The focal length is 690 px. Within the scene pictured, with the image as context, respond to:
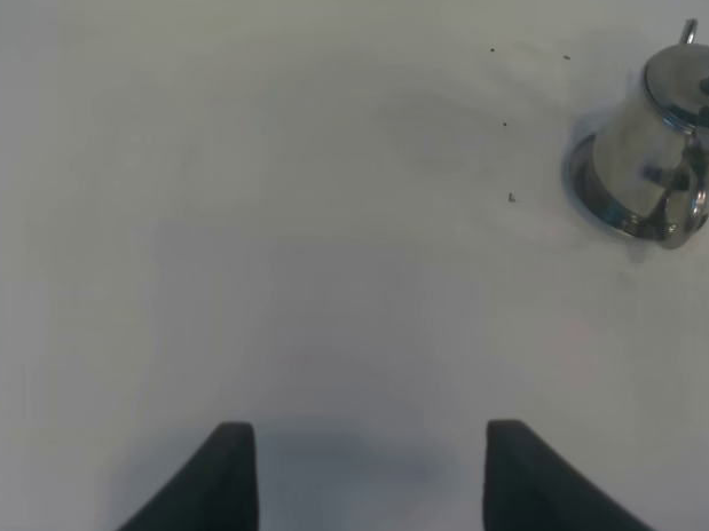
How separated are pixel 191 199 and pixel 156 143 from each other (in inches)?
1.83

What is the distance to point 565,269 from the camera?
40.8 cm

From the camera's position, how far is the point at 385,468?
1.109 feet

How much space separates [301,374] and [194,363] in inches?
2.14

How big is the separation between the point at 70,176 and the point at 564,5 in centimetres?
37.3

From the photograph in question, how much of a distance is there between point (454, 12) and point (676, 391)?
30.1cm

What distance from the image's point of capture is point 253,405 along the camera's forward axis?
0.345 meters

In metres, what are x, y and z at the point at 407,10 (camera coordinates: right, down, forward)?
(0.038, -0.184, 0.504)

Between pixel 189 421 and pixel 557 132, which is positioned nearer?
pixel 189 421

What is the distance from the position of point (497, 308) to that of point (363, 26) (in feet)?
0.748

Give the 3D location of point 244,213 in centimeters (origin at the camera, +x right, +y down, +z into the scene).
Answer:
(-6.3, -3.0, 39.9)

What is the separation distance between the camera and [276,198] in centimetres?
40.7

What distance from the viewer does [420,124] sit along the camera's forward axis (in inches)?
17.68

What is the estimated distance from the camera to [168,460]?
325 millimetres

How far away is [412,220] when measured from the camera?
0.411 metres

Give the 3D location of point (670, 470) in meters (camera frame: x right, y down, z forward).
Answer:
(0.158, 0.103, 0.354)

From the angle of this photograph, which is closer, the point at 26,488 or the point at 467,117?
the point at 26,488

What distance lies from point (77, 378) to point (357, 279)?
0.152 metres

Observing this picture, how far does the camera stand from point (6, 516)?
0.308m

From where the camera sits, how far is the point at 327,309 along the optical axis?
37.6cm
